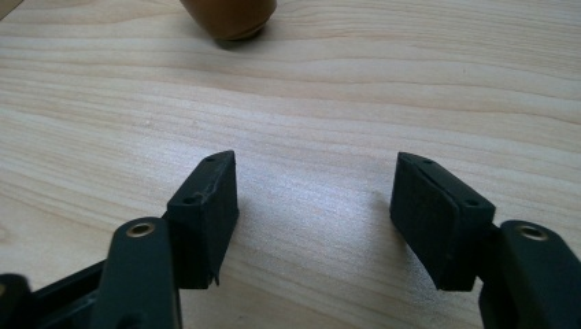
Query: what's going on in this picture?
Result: two black gripper jaws are held open over a light wood-grain surface, with part of a smooth brown object showing at the top edge.
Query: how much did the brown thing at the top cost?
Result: i can't tell its price from the photo.
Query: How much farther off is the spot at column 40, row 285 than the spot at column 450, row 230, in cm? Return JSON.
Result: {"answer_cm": 2.7}
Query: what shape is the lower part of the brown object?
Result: rounded, narrowing toward the bottom
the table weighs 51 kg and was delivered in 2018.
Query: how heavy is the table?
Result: the table weighs 51 kg.
